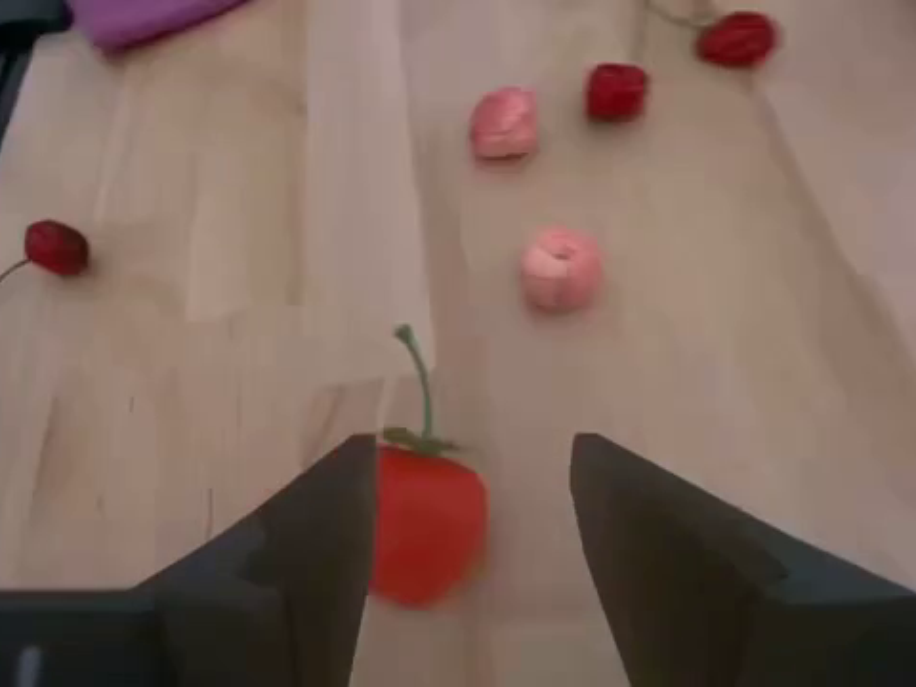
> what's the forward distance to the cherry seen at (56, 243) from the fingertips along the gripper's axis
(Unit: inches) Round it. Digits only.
5
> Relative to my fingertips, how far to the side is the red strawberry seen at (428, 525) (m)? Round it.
0.01 left
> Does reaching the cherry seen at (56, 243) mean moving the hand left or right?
left
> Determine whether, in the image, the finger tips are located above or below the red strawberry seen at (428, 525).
above
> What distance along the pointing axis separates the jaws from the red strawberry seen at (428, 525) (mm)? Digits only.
32
